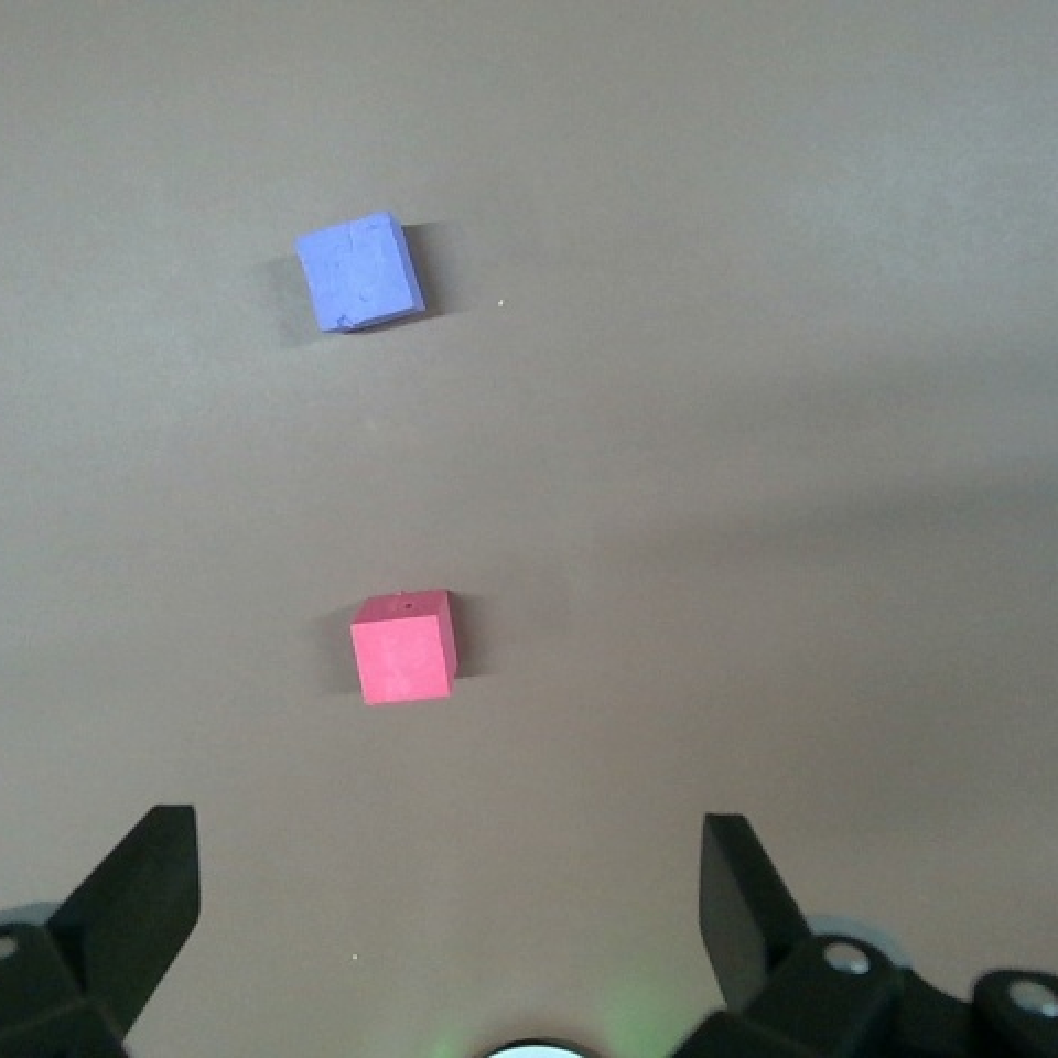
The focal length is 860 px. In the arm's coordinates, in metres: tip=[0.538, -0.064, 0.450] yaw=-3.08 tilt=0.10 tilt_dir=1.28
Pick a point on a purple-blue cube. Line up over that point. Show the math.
Purple-blue cube: at (358, 265)
Going straight down, the gripper lands at: (512, 511)
Offset right in the image ≈ -0.090 m
Offset up in the image ≈ 0.163 m
Image right, in the arm's axes = (cos(yaw), sin(yaw)) = (cos(-3.08), sin(-3.08)) = (-0.998, -0.062)
Image up, in the arm's axes = (-sin(yaw), cos(yaw)) = (0.062, -0.998)
Move = offset right × image right + offset up × image up = -0.090 × (-0.998, -0.062) + 0.163 × (0.062, -0.998) = (0.100, -0.157) m
Target = tip + move = (0.538, -0.064) + (0.100, -0.157) = (0.638, -0.221) m
Length of the move = √(0.100² + (-0.157)²) = 0.186 m
Already lined up (within 0.02 m)? 0.186 ≥ 0.02, so no
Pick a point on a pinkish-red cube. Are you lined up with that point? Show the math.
Pinkish-red cube: at (402, 633)
Going straight down, the gripper lands at: (512, 511)
Offset right in the image ≈ -0.074 m
Offset up in the image ≈ -0.075 m
Image right, in the arm's axes = (cos(yaw), sin(yaw)) = (cos(-3.08), sin(-3.08)) = (-0.998, -0.062)
Image up, in the arm's axes = (-sin(yaw), cos(yaw)) = (0.062, -0.998)
Move = offset right × image right + offset up × image up = -0.074 × (-0.998, -0.062) + (-0.075) × (0.062, -0.998) = (0.069, 0.079) m
Target = tip + move = (0.538, -0.064) + (0.069, 0.079) = (0.607, 0.015) m
Length of the move = √(0.069² + 0.079²) = 0.105 m
Lined up (within 0.02 m)? 0.105 ≥ 0.02, so no
